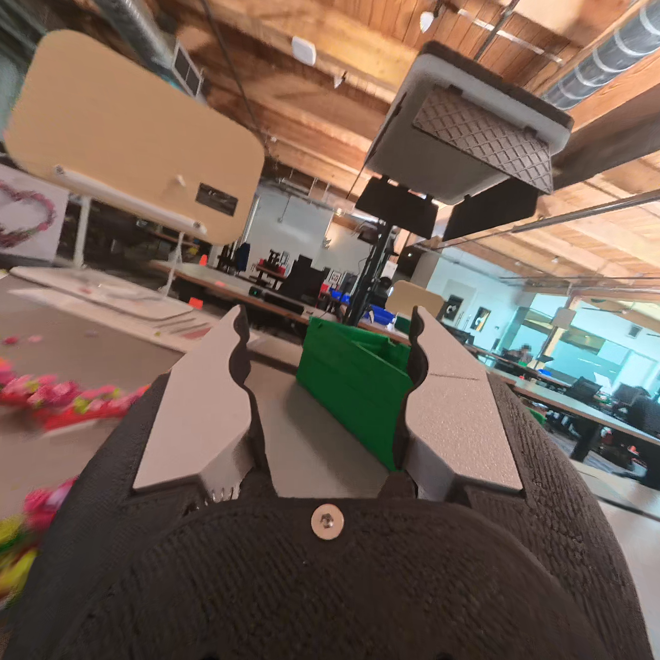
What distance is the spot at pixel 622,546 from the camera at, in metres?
0.355 m
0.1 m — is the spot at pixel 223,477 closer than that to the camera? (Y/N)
Y
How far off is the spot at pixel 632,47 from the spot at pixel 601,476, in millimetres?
2169 mm
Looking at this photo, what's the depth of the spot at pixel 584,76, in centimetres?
166.9 cm
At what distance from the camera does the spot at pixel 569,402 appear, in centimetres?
207.3 cm
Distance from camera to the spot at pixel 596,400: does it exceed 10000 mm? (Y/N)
N
